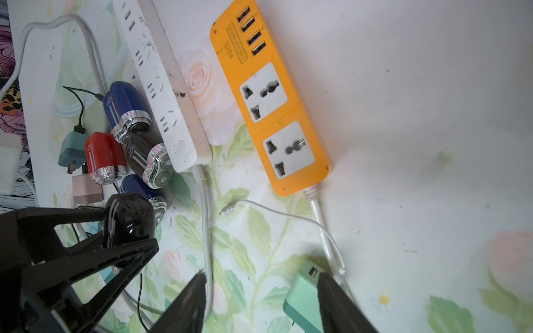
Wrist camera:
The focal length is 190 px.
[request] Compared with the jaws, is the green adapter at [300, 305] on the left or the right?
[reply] Right.
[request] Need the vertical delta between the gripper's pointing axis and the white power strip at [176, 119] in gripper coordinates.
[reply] 0.046 meters up.
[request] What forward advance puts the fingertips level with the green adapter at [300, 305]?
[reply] 0.035 meters.
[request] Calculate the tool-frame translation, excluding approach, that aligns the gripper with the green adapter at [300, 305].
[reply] 0.033 meters right, 0.080 meters down.
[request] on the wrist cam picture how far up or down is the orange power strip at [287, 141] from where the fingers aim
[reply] 0.042 meters up.
